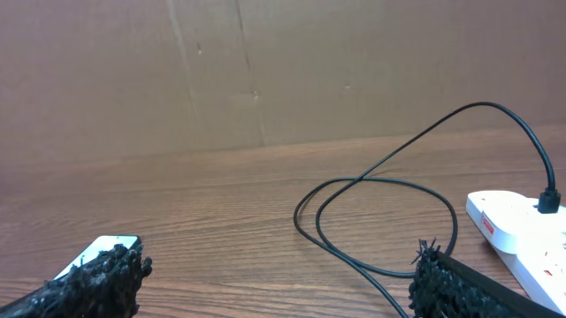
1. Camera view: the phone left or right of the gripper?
From what I can see, left.
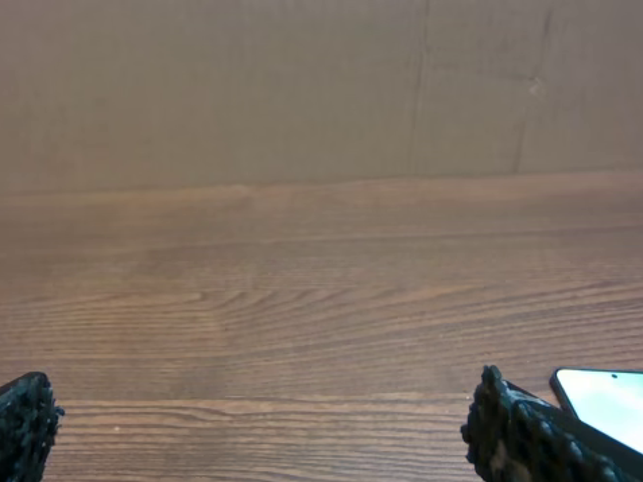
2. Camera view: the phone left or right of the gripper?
From what I can see, right.
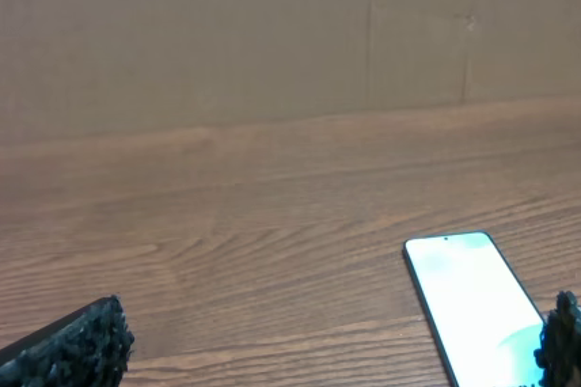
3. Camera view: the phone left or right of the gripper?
From what I can see, right.
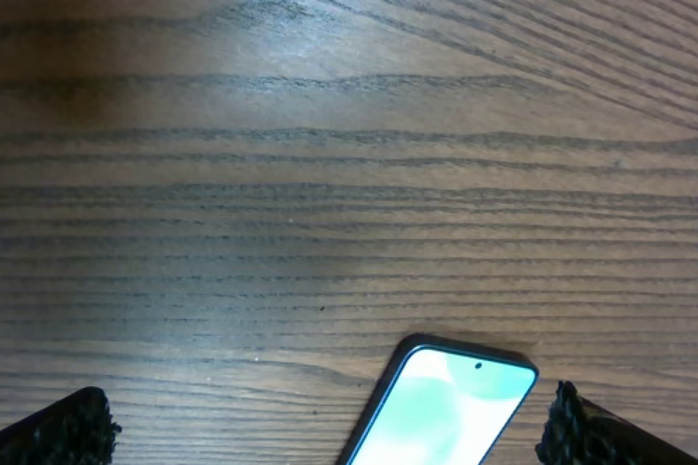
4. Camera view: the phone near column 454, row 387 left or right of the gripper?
From what I can see, right.
